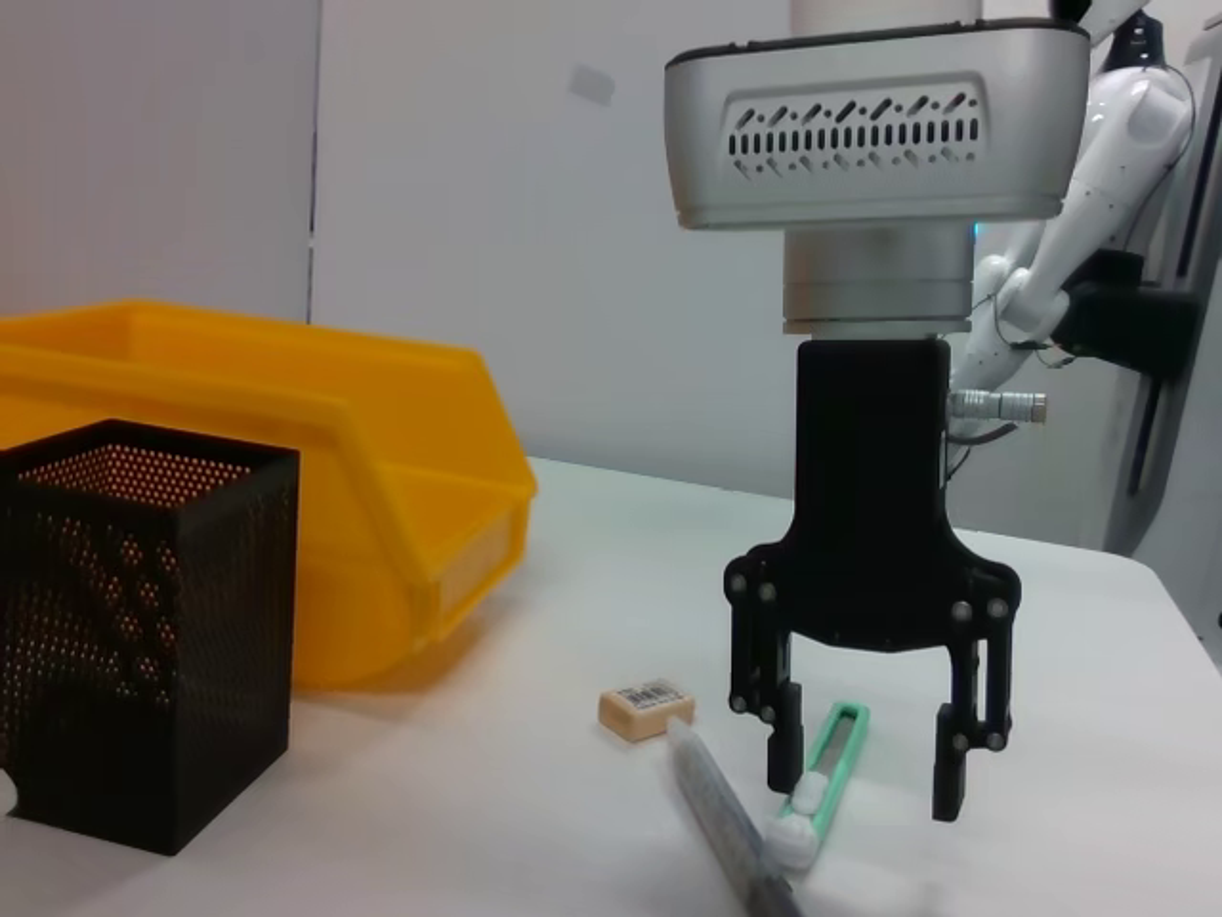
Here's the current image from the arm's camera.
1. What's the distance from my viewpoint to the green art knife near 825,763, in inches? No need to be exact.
17 in
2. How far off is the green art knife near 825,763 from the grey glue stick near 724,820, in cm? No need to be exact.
7 cm
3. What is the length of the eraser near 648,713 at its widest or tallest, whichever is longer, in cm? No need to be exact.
4 cm
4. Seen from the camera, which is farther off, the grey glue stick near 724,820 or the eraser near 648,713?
the eraser
